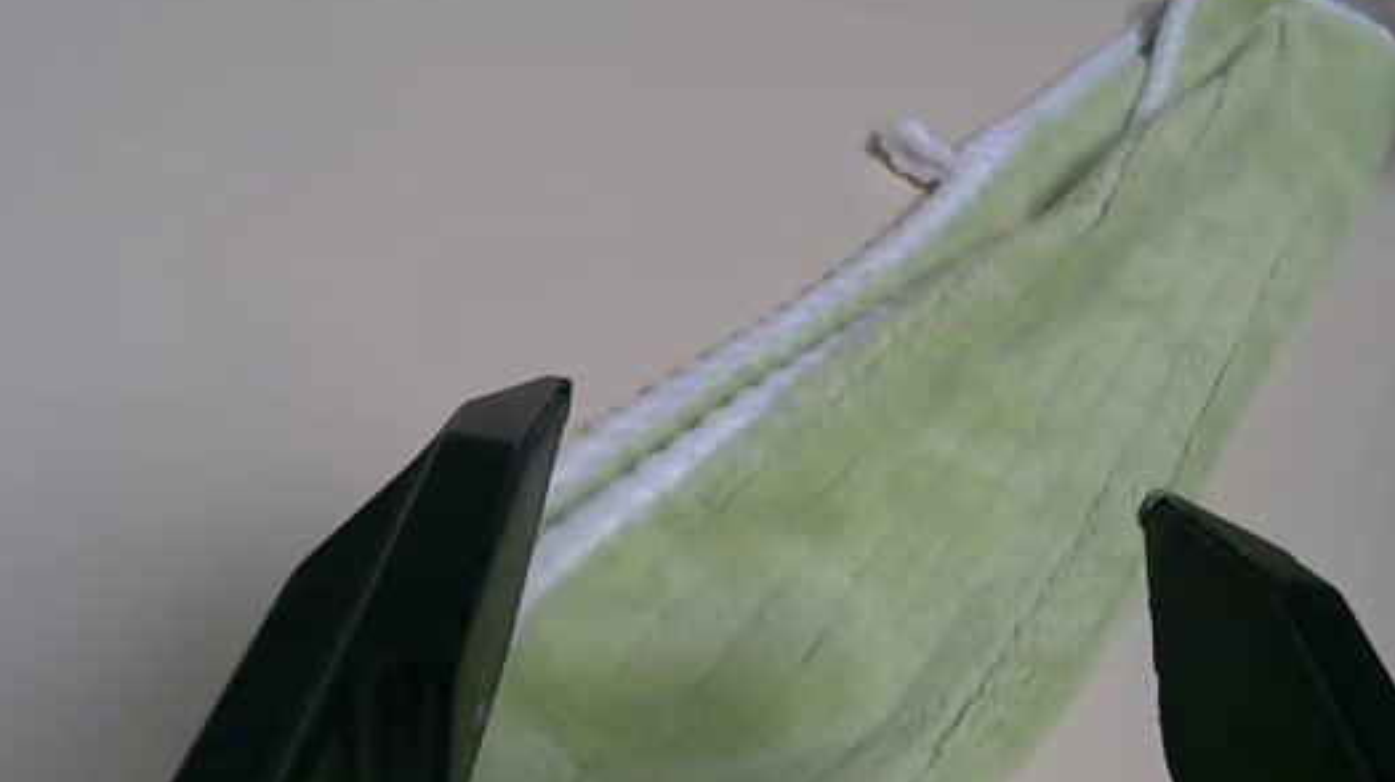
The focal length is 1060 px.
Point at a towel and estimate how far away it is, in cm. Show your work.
Location: (962, 488)
Edge pixels: (640, 397), (1084, 676)
Size in pixels = √((1084 - 640)² + (676 - 397)²) = 524 px
Real size ≈ 12.1 cm
Distance = focal length · real size / size in pixels = 1060 · 12.1 / 524 = 24.5 cm
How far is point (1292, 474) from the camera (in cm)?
31.0
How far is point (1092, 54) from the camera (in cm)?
37.3
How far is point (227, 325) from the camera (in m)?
0.214
